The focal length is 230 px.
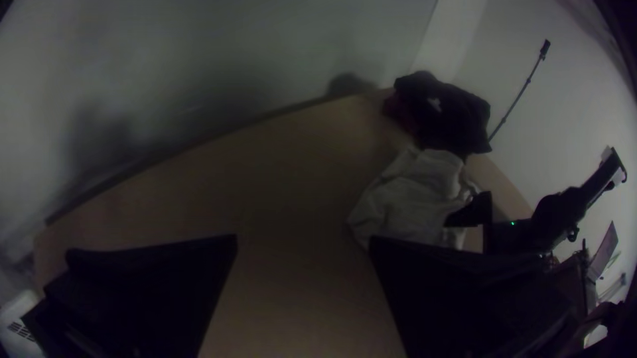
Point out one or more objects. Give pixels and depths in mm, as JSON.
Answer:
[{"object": "t-shirt", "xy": [405, 203], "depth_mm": 407}]

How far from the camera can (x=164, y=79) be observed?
0.37m

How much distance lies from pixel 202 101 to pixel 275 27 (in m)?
0.24

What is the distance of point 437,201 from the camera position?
1.278ft

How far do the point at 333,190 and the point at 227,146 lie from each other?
21.9cm

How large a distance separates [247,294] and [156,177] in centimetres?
26.5

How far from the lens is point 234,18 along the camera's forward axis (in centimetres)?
36.9

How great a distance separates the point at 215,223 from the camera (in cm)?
32.7

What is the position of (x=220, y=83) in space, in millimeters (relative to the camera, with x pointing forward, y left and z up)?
(474, 191, 234)

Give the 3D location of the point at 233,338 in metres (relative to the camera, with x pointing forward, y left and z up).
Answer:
(0.232, 0.088, -0.197)

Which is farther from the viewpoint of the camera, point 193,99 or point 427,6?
point 427,6

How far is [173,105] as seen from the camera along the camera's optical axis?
0.43 meters

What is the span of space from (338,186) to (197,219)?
0.810ft

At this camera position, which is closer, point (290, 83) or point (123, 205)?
point (123, 205)

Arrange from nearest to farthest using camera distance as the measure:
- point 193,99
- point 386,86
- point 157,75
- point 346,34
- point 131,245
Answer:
point 131,245 → point 157,75 → point 193,99 → point 346,34 → point 386,86

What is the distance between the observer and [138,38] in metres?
0.27

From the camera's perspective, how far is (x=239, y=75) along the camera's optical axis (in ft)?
1.60

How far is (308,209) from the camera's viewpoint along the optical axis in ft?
1.21
